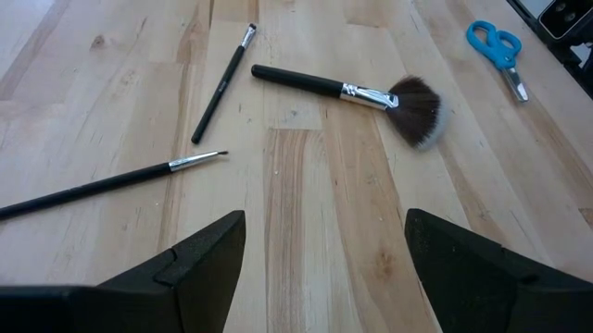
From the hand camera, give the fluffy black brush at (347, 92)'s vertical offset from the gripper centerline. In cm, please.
3.3 cm up
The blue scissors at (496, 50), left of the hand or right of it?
Right
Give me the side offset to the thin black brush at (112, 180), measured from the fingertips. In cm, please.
11.4 cm left
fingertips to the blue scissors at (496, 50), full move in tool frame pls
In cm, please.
18.5 cm right, then 6.6 cm up, then 22.1 cm forward
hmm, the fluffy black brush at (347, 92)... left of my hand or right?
Right
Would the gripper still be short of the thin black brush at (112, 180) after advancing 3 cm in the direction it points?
Yes
